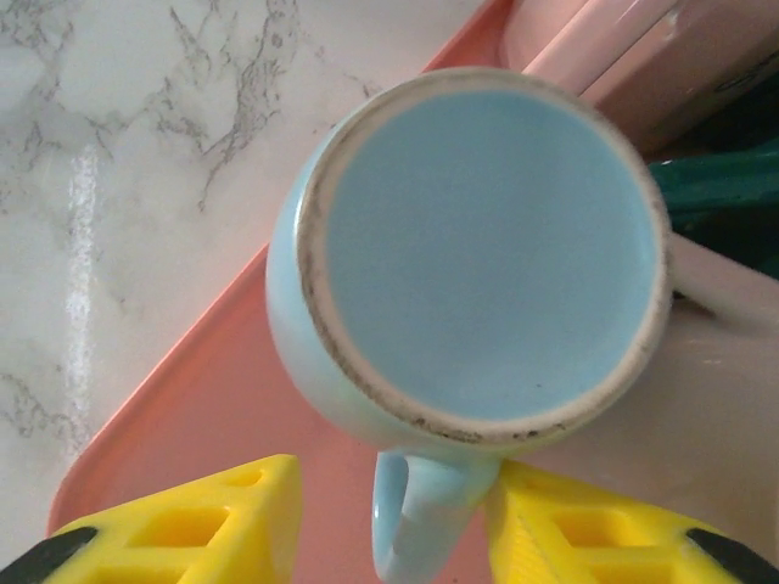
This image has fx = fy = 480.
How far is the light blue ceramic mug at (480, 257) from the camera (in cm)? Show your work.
Actual size ≈ 6.4 cm
Edge pixels: (321, 413), (613, 129)
Size in pixels = √((613 − 321)² + (413 − 129)²) = 407 px
Depth = focal length × actual size / size in pixels = 480 × 6.4 / 407 = 7.5 cm
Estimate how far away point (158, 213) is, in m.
0.170
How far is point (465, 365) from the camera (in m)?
0.067
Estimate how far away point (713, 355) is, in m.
0.092
